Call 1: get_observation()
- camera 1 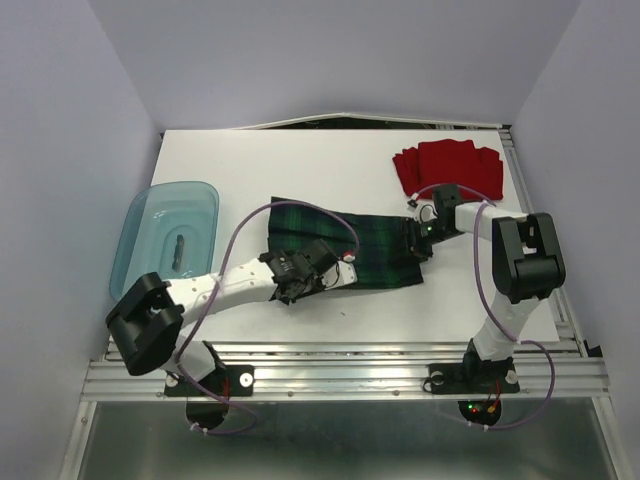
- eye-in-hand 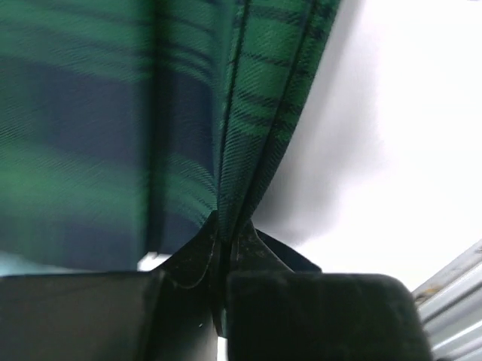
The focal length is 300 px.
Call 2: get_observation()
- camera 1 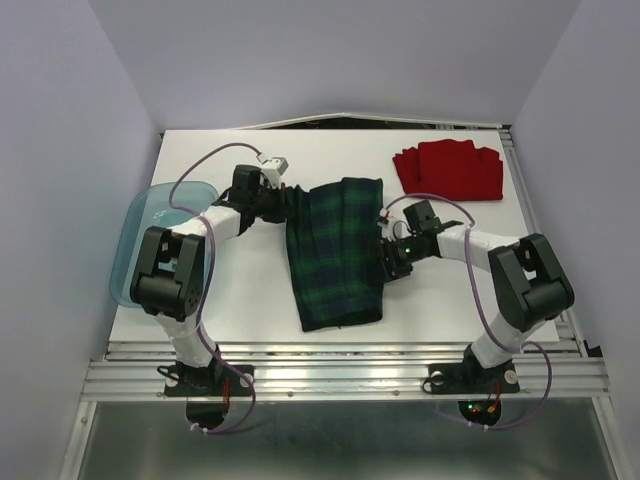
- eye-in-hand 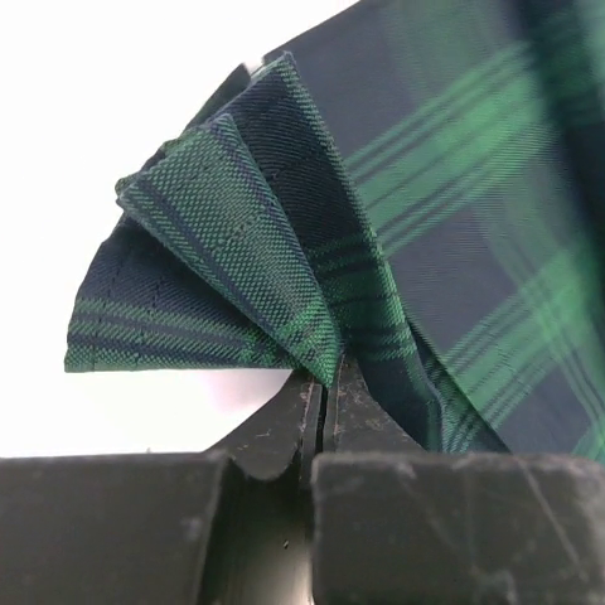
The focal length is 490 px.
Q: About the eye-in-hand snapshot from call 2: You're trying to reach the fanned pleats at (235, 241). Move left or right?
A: left
